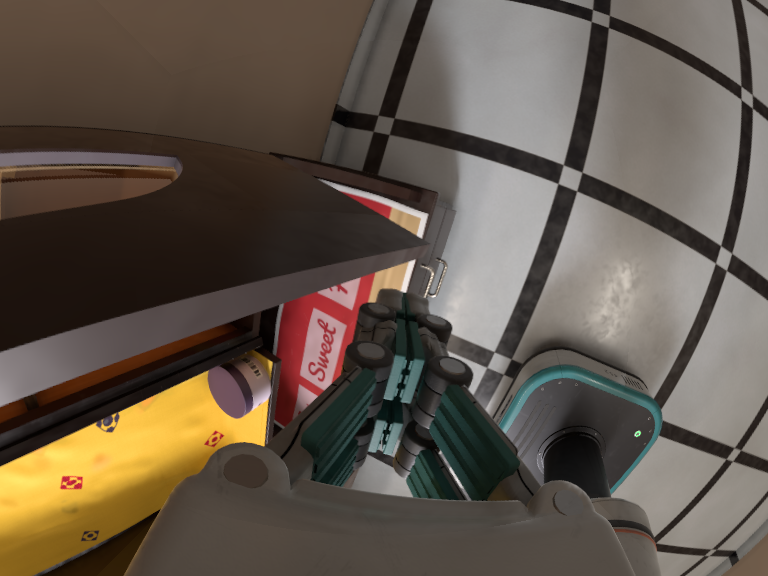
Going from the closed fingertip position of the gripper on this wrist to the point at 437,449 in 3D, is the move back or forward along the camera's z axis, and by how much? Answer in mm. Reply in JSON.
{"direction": "back", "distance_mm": 49}

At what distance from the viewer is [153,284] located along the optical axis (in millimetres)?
81

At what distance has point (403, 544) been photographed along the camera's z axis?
35 mm

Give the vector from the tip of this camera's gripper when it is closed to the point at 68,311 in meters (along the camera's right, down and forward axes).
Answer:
(-0.087, -0.023, -0.093)

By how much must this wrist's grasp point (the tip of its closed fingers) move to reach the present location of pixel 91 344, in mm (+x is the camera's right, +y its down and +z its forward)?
(-82, -14, -89)

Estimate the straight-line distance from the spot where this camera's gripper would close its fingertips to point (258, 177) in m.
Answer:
0.209

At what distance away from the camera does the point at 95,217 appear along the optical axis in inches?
3.50

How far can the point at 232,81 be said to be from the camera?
528 millimetres

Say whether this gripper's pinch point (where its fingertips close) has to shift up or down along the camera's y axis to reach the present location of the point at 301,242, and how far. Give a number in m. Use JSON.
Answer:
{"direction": "up", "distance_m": 0.054}

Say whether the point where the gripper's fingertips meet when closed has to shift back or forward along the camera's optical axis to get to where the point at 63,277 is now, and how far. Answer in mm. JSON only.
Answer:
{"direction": "back", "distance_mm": 87}

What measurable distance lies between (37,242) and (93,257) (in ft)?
0.084

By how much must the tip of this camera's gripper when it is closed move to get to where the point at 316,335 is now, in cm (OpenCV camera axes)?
(-16.2, 8.2, 57.3)

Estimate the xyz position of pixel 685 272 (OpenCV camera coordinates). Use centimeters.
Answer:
(88.1, -4.5, 62.1)

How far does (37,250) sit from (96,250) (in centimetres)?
2.4

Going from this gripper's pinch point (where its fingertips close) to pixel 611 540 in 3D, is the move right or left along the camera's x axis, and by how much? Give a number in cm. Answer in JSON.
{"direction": "right", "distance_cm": 3.8}

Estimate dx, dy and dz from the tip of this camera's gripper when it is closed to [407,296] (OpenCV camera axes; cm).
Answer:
(0.7, -2.5, 0.2)

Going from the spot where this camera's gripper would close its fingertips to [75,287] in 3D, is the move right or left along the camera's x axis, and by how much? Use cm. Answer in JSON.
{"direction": "left", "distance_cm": 9.3}

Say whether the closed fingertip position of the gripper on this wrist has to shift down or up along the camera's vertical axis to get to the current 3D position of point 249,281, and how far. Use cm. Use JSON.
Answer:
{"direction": "up", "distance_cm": 3.2}

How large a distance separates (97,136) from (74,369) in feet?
0.793

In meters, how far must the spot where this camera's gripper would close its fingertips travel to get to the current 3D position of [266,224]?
0.100
